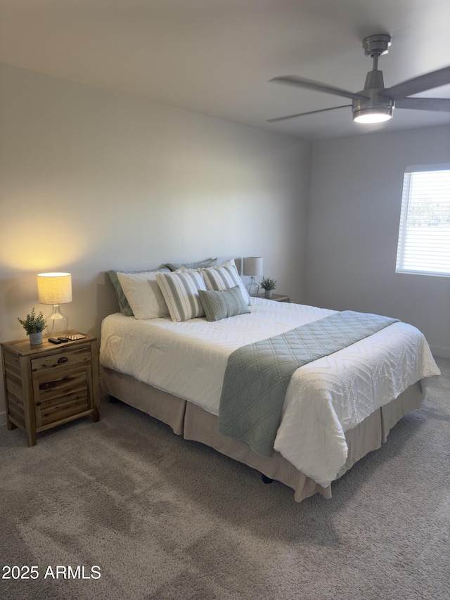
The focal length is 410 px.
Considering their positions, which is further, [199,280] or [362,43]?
[199,280]

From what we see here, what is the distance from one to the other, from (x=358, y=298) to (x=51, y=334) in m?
3.84

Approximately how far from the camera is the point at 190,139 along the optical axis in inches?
159

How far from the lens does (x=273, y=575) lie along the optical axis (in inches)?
70.9

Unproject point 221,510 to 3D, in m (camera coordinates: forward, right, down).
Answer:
(2.19, -0.02, 1.13)

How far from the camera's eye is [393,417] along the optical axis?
292 centimetres

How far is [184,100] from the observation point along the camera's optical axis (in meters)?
3.59

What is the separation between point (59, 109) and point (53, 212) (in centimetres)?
77

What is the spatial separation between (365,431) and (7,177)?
296cm

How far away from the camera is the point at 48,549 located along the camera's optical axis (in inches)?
75.2

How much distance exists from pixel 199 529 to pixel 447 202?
4.30 metres

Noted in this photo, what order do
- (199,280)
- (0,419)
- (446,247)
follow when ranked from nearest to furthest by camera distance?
(0,419) < (199,280) < (446,247)

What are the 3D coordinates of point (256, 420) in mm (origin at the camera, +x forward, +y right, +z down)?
(2283, 178, 671)

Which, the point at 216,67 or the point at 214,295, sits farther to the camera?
the point at 214,295

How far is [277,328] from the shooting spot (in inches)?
121

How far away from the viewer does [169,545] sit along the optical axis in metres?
1.95

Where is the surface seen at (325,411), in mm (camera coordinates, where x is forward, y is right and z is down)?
(2051, 506, 557)

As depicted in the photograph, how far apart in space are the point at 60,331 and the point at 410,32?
119 inches

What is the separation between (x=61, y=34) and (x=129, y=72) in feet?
2.14

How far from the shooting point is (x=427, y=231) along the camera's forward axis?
4781 mm

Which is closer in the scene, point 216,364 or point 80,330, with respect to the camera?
point 216,364

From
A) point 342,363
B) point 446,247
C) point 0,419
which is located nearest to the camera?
point 342,363

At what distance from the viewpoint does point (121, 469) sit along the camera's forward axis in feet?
8.32
